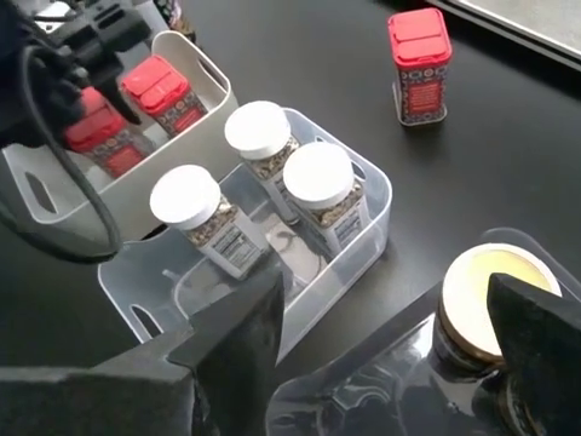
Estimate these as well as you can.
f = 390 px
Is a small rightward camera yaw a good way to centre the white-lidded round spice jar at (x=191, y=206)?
No

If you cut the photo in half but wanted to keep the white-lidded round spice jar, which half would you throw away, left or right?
Right

